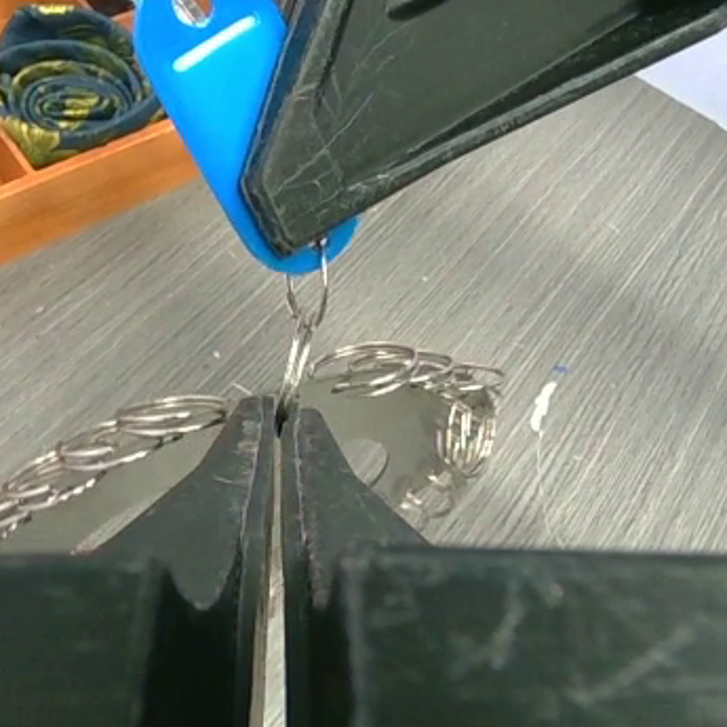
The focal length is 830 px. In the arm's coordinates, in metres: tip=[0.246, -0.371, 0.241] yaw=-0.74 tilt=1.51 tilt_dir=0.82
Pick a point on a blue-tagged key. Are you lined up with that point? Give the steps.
Blue-tagged key: pixel (211, 45)
Where the gripper would land, going straight down: (272, 420)
Offset right in the image ≈ -0.015 m
Offset up in the image ≈ 0.023 m
Image right, in the arm's axes = (cos(yaw), sin(yaw)) = (cos(-0.74), sin(-0.74)) = (0.738, -0.674)
Image up, in the arm's axes = (-sin(yaw), cos(yaw)) = (0.674, 0.738)
Move = offset right × image right + offset up × image up = -0.015 × (0.738, -0.674) + 0.023 × (0.674, 0.738) = (0.004, 0.027) m
Target = tip + move = (0.246, -0.371) + (0.004, 0.027) = (0.250, -0.344) m
Distance to move = √(0.004² + 0.027²) = 0.027 m
Lined up (within 0.02 m)? 0.027 ≥ 0.02, so no
